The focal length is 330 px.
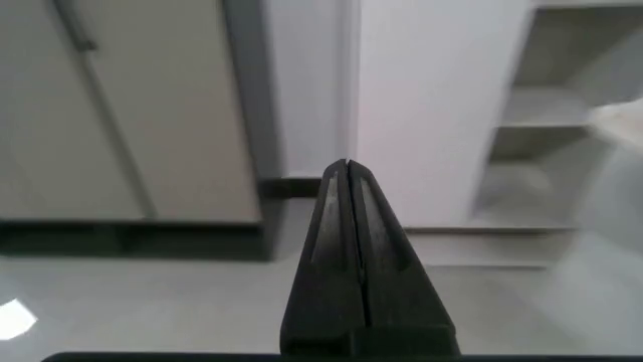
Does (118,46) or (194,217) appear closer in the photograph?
(118,46)

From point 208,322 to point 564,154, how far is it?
2.948ft

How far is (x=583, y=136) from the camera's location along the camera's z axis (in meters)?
0.699

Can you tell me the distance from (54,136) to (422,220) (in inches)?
29.87

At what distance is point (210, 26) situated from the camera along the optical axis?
485mm

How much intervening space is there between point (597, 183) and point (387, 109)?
0.468 metres

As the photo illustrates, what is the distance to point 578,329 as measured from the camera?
27.32 inches

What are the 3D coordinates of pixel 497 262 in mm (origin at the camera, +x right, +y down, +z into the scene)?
(432, 187, 798)

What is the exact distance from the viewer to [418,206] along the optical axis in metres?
0.702

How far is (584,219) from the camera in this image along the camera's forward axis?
0.697m

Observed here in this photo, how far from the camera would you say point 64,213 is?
729mm

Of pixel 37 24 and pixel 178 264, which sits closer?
pixel 37 24

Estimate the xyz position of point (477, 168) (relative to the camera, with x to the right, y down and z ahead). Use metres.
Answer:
(0.304, -0.035, 0.635)

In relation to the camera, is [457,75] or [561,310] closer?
[457,75]

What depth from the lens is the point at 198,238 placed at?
2.856 ft

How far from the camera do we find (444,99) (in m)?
0.551

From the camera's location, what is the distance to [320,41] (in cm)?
75.7

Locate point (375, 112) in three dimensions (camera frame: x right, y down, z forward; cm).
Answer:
(9.4, -12.9, 57.0)

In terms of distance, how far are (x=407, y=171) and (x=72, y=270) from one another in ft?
2.827

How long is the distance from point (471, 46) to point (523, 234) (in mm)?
567

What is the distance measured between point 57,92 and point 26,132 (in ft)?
0.414
